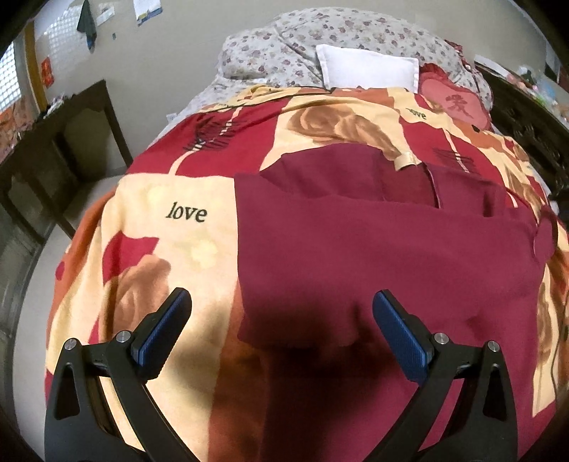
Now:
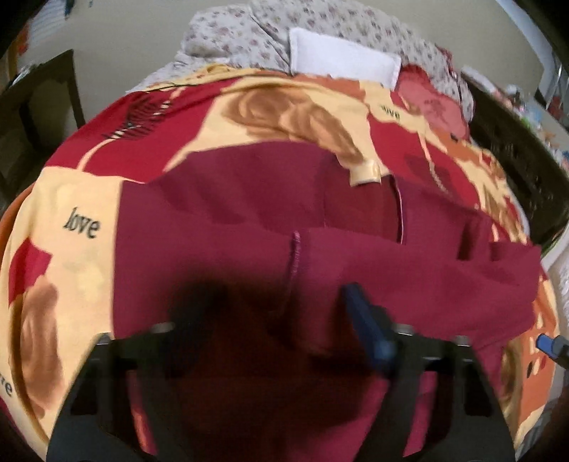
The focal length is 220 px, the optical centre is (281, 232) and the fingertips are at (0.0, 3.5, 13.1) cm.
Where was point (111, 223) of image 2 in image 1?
[219, 209]
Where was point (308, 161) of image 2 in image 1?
[365, 155]
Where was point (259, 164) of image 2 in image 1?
[334, 159]
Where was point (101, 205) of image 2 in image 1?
[204, 198]
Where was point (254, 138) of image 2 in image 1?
[320, 144]
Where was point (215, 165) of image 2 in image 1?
[304, 162]
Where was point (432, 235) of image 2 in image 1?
[460, 202]
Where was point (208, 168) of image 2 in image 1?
[300, 164]
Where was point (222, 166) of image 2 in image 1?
[309, 162]
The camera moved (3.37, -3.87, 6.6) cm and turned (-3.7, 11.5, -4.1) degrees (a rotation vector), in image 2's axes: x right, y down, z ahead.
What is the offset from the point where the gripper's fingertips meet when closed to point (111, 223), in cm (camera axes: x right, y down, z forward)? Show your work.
Match in image 1: (219, 209)
Lens distortion: too large to triangulate
Depth by eye ≈ 14.7 cm
Right of the camera ≈ -14.6 cm
Down from the camera ≈ -0.8 cm
From the fingertips = (right, down, depth) − fingertips = (-14.6, -0.8, 14.7) − (0.0, 3.5, 13.1) = (-14.6, -4.3, 1.6) cm
Between the fingers? no
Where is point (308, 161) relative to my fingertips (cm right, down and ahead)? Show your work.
Match in image 1: (365, 155)
Lens distortion: too large to triangulate
Depth by eye ≈ 16.6 cm
Right of the camera ≈ 2.1 cm
Down from the camera ≈ -5.6 cm
From the fingertips = (right, down, depth) − fingertips = (2.1, -5.6, 16.6) − (0.0, 3.5, 13.1) = (2.1, -9.1, 3.5) cm
Between the fingers? no
